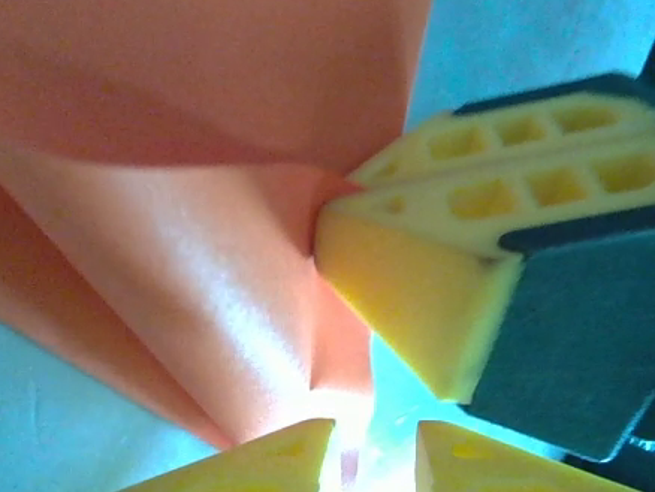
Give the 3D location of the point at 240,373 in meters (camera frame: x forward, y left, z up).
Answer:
(0.102, 0.015, -0.022)

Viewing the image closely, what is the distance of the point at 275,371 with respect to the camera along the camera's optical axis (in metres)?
0.11

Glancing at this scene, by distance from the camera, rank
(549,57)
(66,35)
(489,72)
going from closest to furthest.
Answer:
(66,35), (489,72), (549,57)

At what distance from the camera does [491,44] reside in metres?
0.15

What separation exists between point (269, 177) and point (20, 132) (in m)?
0.04

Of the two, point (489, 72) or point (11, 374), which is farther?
point (489, 72)

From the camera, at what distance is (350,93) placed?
10.9cm

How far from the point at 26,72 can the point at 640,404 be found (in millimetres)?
104

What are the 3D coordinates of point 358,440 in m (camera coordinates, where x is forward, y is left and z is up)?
(0.147, -0.008, -0.048)

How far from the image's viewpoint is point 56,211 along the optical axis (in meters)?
0.07

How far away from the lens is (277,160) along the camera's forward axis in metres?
0.10

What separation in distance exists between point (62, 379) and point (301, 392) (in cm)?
5.0

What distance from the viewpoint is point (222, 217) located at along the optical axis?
8.9cm

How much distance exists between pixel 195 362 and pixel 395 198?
0.139 ft

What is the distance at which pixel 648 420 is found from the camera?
110mm

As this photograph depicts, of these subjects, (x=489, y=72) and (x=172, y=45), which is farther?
(x=489, y=72)

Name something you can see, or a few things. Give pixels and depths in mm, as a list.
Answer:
- paper (189, 66): 81 mm

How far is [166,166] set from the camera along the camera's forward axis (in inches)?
3.20
